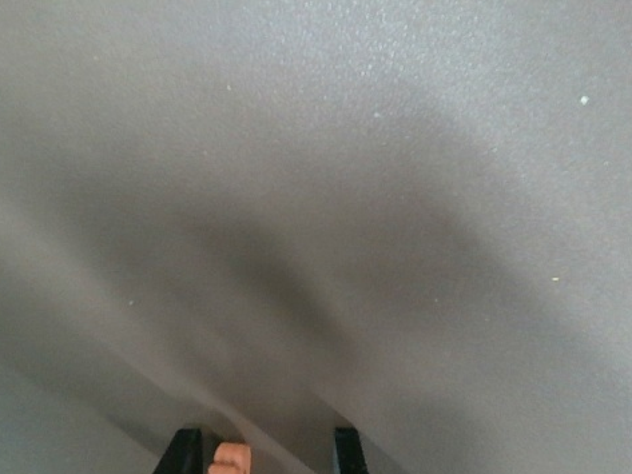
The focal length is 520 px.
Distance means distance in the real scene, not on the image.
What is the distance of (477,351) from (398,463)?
42 mm

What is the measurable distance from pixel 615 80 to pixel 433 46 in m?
0.044

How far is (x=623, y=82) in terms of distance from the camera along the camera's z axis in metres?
0.126

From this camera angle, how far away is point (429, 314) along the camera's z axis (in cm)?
14.2

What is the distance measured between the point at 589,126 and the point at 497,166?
0.023 m

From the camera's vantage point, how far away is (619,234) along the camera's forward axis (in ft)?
0.439

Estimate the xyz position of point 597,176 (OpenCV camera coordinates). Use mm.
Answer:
(70, -15, 131)

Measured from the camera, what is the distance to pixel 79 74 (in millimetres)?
134

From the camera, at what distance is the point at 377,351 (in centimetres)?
14.5

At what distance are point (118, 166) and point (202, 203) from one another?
0.025 m

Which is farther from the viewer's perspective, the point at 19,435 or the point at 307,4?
the point at 19,435

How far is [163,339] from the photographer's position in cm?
14.9

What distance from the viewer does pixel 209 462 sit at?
0.156m

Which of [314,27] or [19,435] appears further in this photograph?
[19,435]

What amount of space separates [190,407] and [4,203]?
80 mm

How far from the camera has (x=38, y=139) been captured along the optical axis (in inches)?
5.44

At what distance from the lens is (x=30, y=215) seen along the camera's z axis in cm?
14.3

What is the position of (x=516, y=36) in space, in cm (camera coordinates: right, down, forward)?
(4.7, -4.7, 12.6)

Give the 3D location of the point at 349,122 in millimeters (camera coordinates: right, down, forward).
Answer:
(8, -29, 132)
